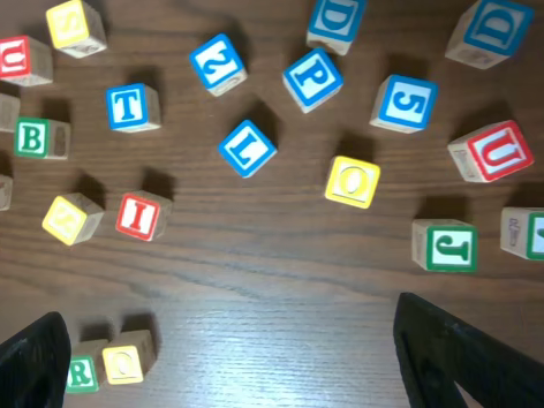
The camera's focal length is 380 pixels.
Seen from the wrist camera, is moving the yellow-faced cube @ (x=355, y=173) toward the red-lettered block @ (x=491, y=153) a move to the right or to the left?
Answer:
right
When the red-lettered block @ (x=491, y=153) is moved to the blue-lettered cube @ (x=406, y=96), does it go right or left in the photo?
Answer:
left
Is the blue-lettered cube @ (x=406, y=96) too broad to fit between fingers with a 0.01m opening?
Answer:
yes
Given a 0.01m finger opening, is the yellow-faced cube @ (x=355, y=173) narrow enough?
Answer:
no
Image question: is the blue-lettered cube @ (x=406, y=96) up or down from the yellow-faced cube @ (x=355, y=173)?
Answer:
up
